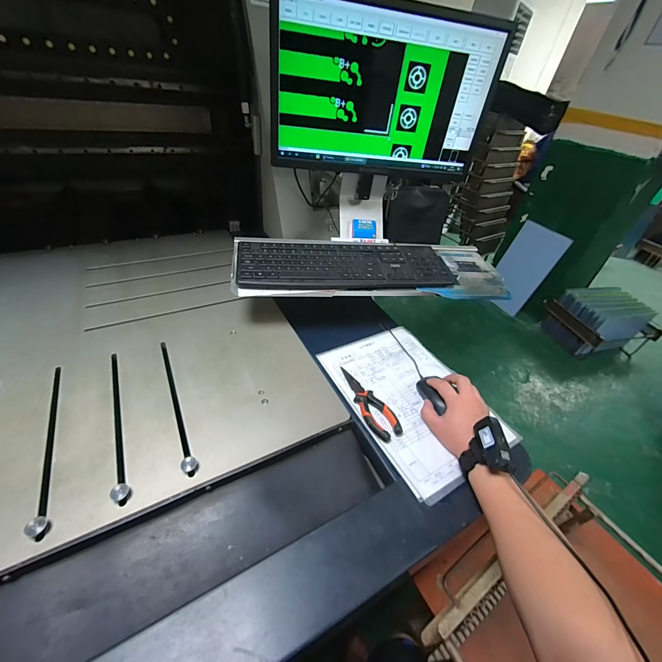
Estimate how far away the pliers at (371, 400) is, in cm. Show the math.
Edge pixels: (341, 367), (400, 436)
True size parallel to the image plane: about 15.3 cm
Size in pixels = sqrt((400 - 341)^2 + (436 - 367)^2) = 91 px
Focal length: about 310 px
Depth = focal length * true size / size in pixels = 310 * 15.3 / 91 = 52.1 cm
